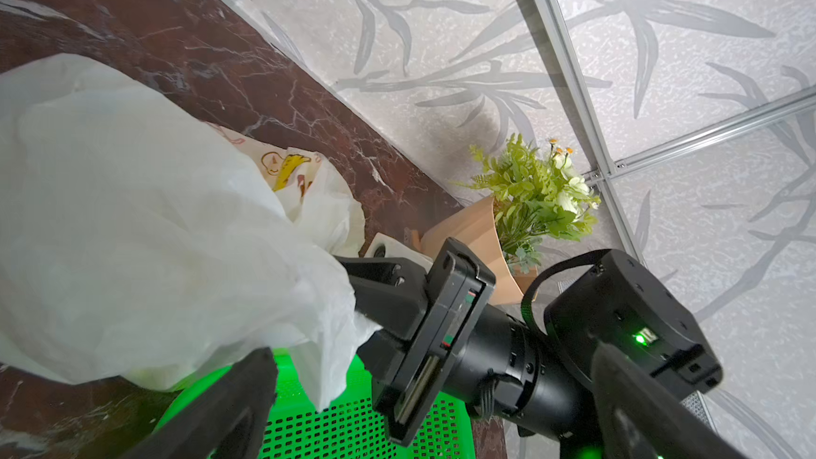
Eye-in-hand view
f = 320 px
Distance from the fingertips to the basket at pixel (337, 438): 0.37 metres.
